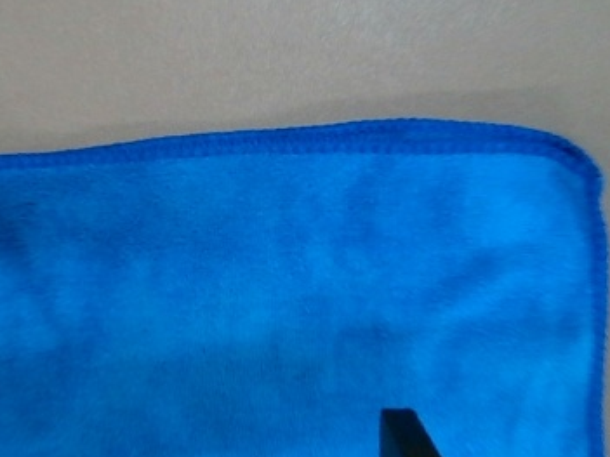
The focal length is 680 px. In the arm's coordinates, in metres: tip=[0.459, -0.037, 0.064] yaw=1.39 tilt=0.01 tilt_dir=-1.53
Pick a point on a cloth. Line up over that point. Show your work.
Cloth: pixel (178, 324)
Where the gripper would land: (195, 331)
Error right in the picture ≈ -0.006 m
Error up in the picture ≈ 0.002 m
Picture right, in the arm's axes = (cos(yaw), sin(yaw)) = (cos(1.39), sin(1.39)) = (0.180, 0.984)
Picture up, in the arm's axes = (-sin(yaw), cos(yaw)) = (-0.984, 0.180)
Move = error right × picture right + error up × picture up = -0.006 × (0.180, 0.984) + 0.002 × (-0.984, 0.180) = (-0.003, -0.006) m
Target = tip + move = (0.459, -0.037) + (-0.003, -0.006) = (0.456, -0.043) m
Distance to move = √((-0.003)² + (-0.006)²) = 0.007 m
Already lined up (within 0.02 m)? 0.007 < 0.02, so yes
